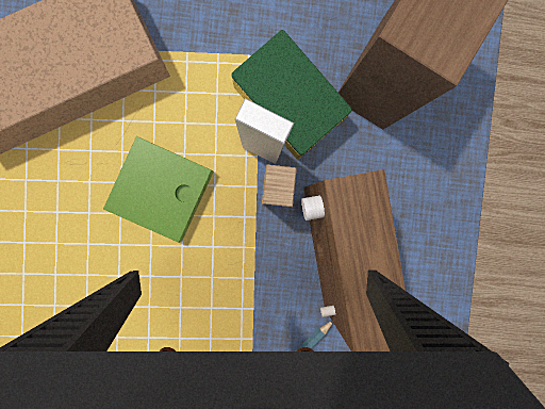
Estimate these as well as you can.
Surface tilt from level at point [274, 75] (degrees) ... 0
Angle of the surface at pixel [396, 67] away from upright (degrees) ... 0
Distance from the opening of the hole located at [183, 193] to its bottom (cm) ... 0.5
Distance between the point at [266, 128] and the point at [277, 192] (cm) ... 6.1
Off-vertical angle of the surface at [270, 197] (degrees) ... 89
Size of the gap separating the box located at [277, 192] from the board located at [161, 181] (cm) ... 5.1
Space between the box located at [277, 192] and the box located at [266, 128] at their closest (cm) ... 1.0
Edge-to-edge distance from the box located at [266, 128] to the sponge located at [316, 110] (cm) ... 0.5
